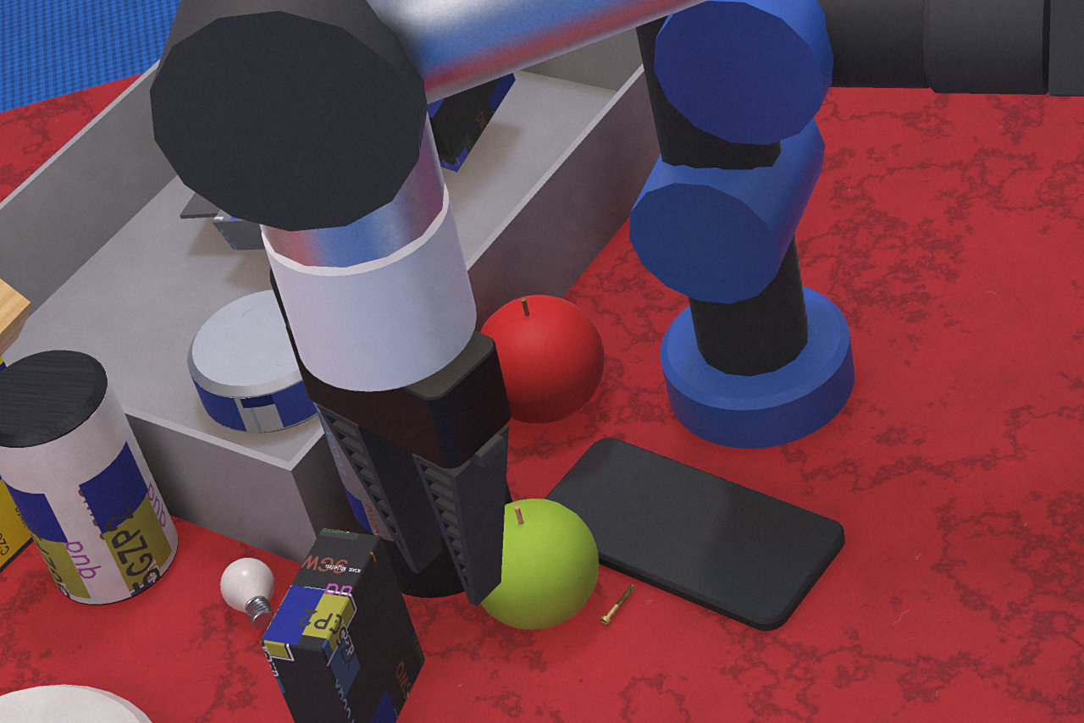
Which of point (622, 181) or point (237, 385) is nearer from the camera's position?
point (237, 385)

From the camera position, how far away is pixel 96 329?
1.257 metres

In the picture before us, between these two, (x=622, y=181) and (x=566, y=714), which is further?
(x=622, y=181)

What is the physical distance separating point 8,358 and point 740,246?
0.476m

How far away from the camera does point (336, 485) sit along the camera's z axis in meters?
1.065

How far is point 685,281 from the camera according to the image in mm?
1029

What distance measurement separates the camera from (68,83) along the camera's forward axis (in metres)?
3.194

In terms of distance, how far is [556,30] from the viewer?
0.664 meters

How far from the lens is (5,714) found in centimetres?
102.8

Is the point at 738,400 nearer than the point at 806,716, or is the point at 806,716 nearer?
the point at 806,716

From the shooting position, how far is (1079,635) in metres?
0.964

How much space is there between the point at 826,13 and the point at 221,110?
0.307 m

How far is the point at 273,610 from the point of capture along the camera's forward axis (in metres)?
1.070

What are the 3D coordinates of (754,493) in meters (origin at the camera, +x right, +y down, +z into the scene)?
(0.103, 0.064, 1.055)

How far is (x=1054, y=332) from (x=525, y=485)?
0.282 meters

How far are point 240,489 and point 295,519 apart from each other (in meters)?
0.034

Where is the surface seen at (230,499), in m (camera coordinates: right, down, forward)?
(-0.156, 0.069, 1.085)

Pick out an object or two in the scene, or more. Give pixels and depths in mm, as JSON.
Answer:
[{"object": "box", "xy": [344, 635], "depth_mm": 943}]
